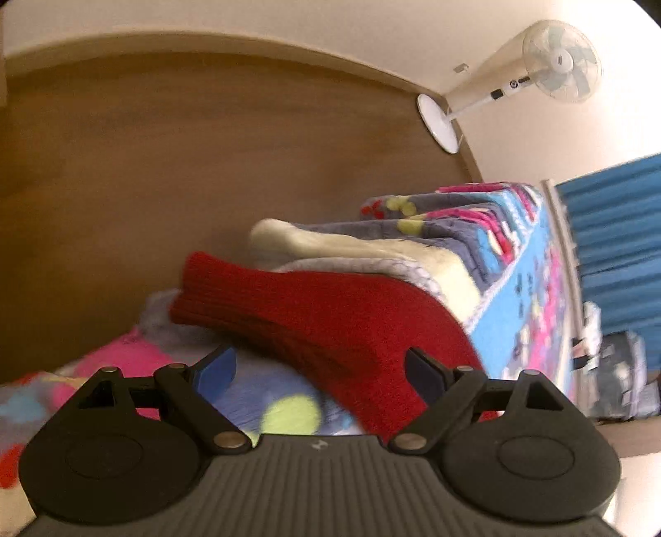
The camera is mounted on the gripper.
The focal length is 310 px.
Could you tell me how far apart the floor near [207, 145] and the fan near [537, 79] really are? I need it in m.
about 1.534 m
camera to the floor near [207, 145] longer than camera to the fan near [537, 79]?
no
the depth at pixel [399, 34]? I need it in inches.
about 34.3 in
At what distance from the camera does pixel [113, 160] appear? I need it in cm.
about 50.5 cm
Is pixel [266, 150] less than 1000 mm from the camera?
yes
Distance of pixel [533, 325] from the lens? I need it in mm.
about 486 mm
